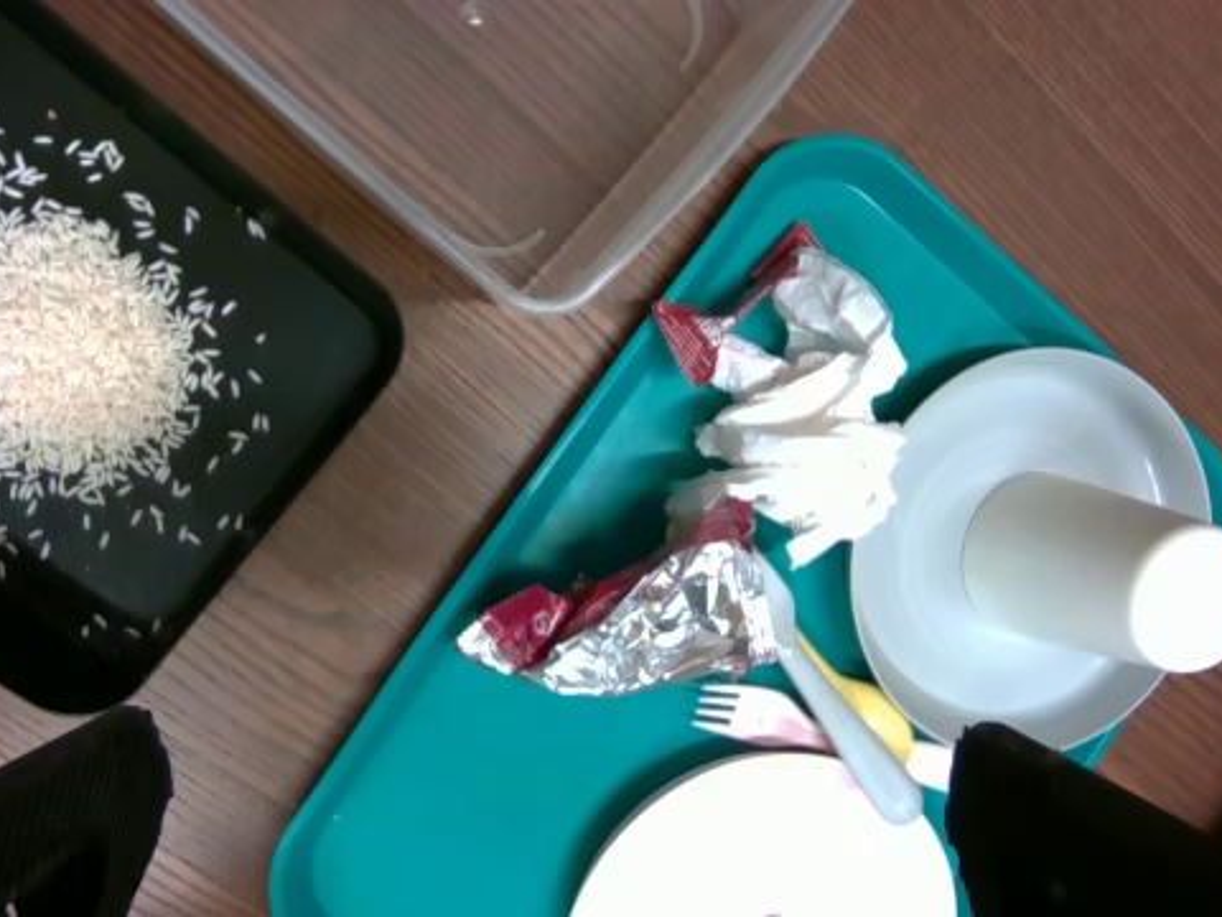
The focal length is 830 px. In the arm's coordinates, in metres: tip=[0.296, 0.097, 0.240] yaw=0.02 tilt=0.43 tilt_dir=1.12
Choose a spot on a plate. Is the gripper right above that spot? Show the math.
Plate: pixel (1047, 408)
Spot straight below the gripper: (433, 496)
Gap right in the image ≈ 0.278 m
Gap up in the image ≈ 0.036 m
Image right, in the arm's axes = (cos(yaw), sin(yaw)) = (cos(0.02), sin(0.02)) = (1.000, 0.020)
Image up, in the arm's axes = (-sin(yaw), cos(yaw)) = (-0.020, 1.000)
Move = gap right × image right + gap up × image up = 0.278 × (1.000, 0.020) + 0.036 × (-0.020, 1.000) = (0.277, 0.042) m
Target = tip + move = (0.296, 0.097) + (0.277, 0.042) = (0.573, 0.139) m
Length of the move = √(0.277² + 0.042²) = 0.280 m
Lined up (within 0.02 m)? 0.280 ≥ 0.02, so no
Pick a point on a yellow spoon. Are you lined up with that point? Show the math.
Yellow spoon: pixel (866, 699)
Spot straight below the gripper: (433, 496)
Gap right in the image ≈ 0.185 m
Gap up in the image ≈ -0.090 m
Image right, in the arm's axes = (cos(yaw), sin(yaw)) = (cos(0.02), sin(0.02)) = (1.000, 0.020)
Image up, in the arm's axes = (-sin(yaw), cos(yaw)) = (-0.020, 1.000)
Move = gap right × image right + gap up × image up = 0.185 × (1.000, 0.020) + (-0.090) × (-0.020, 1.000) = (0.187, -0.086) m
Target = tip + move = (0.296, 0.097) + (0.187, -0.086) = (0.483, 0.011) m
Length of the move = √(0.187² + (-0.086)²) = 0.206 m
Lined up (within 0.02 m)? 0.206 ≥ 0.02, so no
